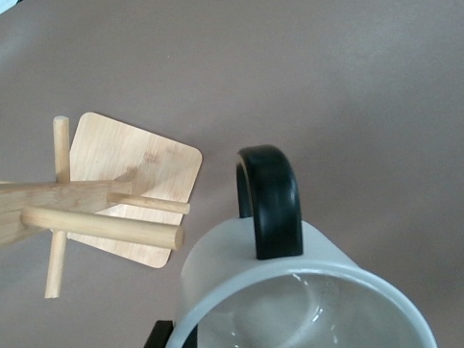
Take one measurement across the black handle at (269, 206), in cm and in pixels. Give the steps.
Actual span ~ 4.0 cm
Edges: (262, 145), (275, 257)
Apparent span = sqrt((275 - 262)**2 + (257 - 145)**2) = 113 px
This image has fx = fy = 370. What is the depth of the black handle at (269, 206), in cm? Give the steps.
Distance = focal length * actual span / apparent span = 370 * 4.0 / 113 = 13.1 cm
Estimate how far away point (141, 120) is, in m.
0.47
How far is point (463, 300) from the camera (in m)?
0.49
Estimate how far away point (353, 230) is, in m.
0.48
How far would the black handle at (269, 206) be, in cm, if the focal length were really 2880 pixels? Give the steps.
Distance = focal length * actual span / apparent span = 2880 * 4.0 / 113 = 101.9 cm
